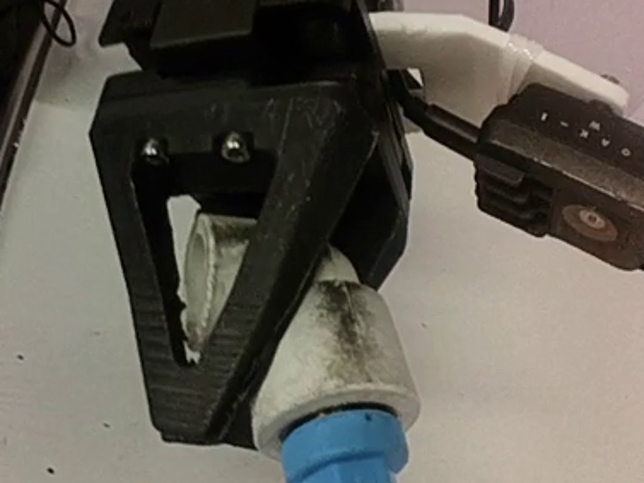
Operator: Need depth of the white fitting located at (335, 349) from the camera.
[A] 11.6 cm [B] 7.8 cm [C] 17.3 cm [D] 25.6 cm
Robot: [A] 11.6 cm
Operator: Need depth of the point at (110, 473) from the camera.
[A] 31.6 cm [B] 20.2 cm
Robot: [A] 31.6 cm
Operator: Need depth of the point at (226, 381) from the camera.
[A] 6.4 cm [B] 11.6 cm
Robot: [B] 11.6 cm
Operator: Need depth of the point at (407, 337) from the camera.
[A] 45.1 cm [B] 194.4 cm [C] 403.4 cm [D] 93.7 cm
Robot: [A] 45.1 cm
